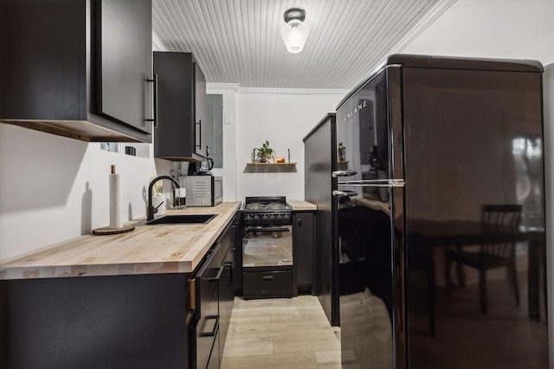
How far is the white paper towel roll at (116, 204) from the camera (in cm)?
138.9
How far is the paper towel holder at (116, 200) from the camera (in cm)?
134.1
